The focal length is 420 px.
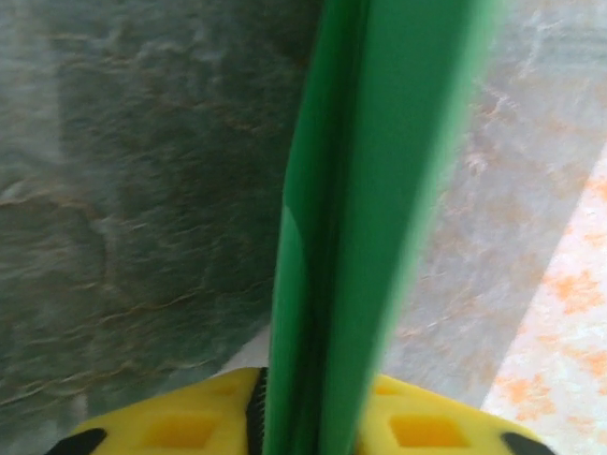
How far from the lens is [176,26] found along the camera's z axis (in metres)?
0.07

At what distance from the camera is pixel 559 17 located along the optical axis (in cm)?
22.1

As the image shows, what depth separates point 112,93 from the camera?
2.72 inches

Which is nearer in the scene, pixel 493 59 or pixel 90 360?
pixel 90 360

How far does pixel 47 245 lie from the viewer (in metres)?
0.07

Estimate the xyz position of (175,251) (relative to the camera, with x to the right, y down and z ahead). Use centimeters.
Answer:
(-2.7, 0.5, 8.9)

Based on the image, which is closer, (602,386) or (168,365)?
(168,365)

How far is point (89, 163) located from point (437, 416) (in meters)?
0.07

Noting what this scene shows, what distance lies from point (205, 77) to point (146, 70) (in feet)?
0.04

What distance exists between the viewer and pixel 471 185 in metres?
0.21

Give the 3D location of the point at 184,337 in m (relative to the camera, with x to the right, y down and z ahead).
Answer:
(-0.028, 0.026, 0.100)

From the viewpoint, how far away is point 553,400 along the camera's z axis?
1.626 feet

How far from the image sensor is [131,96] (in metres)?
0.07

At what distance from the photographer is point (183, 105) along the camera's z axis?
79 millimetres

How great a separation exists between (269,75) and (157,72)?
0.087 feet

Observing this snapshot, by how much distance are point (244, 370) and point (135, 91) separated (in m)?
0.06

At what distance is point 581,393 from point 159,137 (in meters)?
0.58

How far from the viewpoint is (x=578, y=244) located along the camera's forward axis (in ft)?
1.77

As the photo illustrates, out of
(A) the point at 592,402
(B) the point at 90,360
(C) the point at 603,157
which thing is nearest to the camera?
(B) the point at 90,360

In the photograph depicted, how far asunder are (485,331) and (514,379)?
234 millimetres

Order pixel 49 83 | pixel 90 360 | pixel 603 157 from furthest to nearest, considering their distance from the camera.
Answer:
pixel 603 157
pixel 90 360
pixel 49 83

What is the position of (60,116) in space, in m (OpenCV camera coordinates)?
(-0.038, -0.017, 0.065)
